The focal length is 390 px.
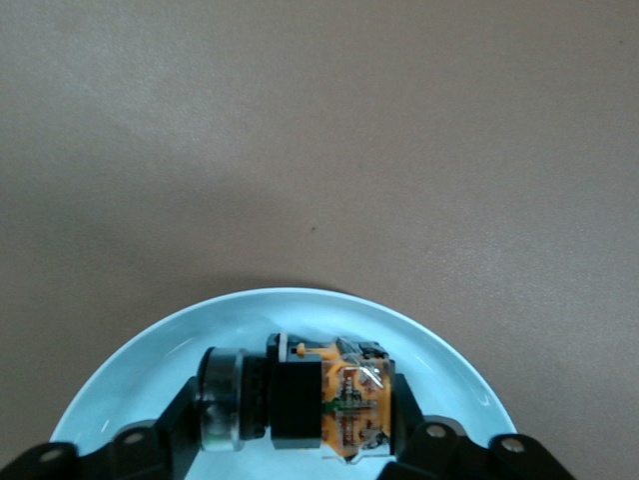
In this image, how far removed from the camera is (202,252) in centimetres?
15.6

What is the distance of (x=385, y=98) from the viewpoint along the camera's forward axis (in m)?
0.156

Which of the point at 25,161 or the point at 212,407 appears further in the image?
the point at 25,161

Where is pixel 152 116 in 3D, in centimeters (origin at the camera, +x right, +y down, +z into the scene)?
(-6.8, -5.1, 15.5)

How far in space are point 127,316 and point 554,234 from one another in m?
0.177

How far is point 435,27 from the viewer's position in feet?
0.509

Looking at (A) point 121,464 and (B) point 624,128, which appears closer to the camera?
(A) point 121,464

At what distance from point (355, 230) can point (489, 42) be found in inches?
3.68

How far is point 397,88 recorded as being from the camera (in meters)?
0.156

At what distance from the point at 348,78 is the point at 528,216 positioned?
9.2 cm

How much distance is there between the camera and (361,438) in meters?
0.131

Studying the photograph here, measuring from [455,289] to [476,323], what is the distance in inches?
0.65

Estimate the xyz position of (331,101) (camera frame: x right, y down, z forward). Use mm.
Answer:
(4, -57, 155)

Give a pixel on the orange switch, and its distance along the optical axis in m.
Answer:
[349,405], 0.130 m

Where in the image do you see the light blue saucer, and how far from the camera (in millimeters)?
(121, 375), 143 millimeters

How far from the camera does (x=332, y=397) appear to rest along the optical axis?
13.1cm

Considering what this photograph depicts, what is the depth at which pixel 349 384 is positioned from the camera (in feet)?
0.431

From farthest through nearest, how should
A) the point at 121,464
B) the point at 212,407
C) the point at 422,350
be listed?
1. the point at 422,350
2. the point at 212,407
3. the point at 121,464

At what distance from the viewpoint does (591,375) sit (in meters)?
0.159
